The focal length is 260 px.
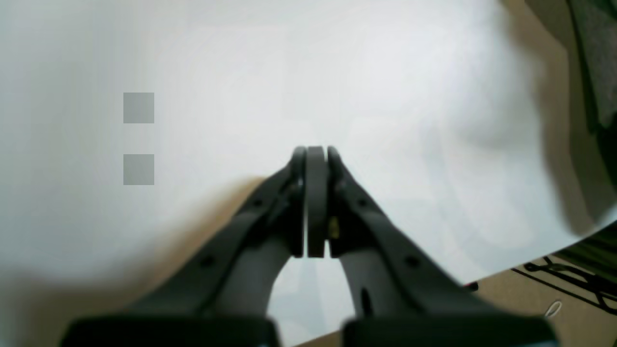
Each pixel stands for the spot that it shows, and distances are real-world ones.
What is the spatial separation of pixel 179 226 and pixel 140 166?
42 mm

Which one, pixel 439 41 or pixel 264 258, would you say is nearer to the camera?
pixel 264 258

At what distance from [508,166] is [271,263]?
0.463 ft

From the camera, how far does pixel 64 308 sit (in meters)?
0.16

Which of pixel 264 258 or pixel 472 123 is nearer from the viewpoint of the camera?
pixel 264 258

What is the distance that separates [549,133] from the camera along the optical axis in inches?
5.67

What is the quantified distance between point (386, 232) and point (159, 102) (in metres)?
0.14

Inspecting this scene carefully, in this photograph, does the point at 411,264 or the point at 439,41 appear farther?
the point at 439,41

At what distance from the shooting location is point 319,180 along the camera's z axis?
0.10 m

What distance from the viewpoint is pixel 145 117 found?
0.493ft

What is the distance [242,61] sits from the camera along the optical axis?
5.74 inches

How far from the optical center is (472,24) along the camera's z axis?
139mm

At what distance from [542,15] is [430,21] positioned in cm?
6.0

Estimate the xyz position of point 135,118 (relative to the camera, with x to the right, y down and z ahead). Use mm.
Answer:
(-103, -33, 150)

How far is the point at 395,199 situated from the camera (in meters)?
0.15

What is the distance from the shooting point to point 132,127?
0.495ft

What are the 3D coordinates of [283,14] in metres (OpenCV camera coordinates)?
(-0.017, -0.088, 0.142)

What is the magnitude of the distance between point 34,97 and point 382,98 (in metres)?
0.20

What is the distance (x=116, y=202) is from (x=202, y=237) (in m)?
0.06

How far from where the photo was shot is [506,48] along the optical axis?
14.0 centimetres

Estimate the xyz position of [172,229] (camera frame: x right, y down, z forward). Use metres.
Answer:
(-0.086, 0.032, 0.160)
